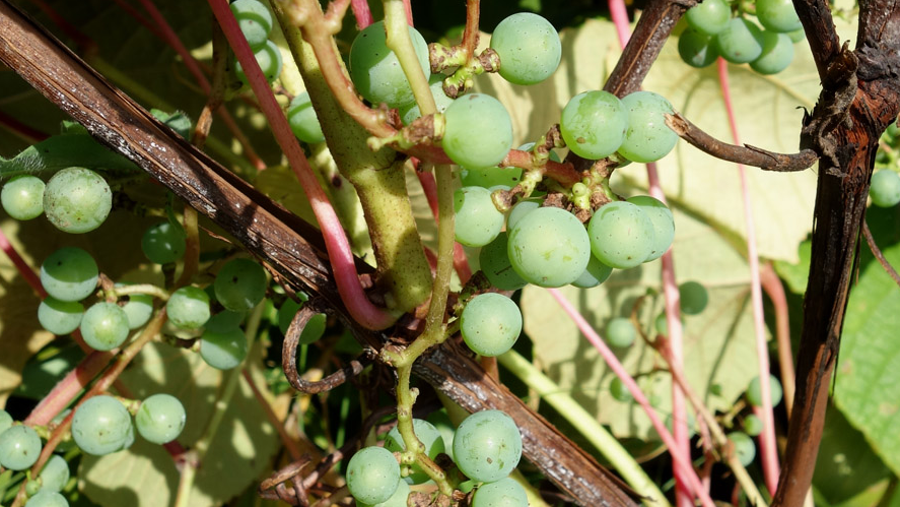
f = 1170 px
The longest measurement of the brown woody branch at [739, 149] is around 18 mm.
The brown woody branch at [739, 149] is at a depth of 140 mm.
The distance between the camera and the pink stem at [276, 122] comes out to 148 mm.
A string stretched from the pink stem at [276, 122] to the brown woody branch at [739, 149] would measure 57 mm.
